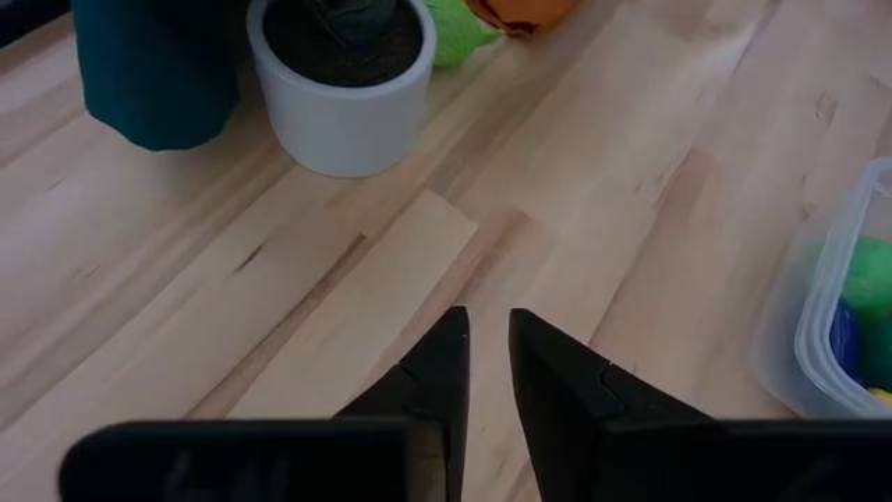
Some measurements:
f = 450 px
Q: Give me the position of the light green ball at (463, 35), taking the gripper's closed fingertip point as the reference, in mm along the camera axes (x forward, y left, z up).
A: (202, 0, 172)
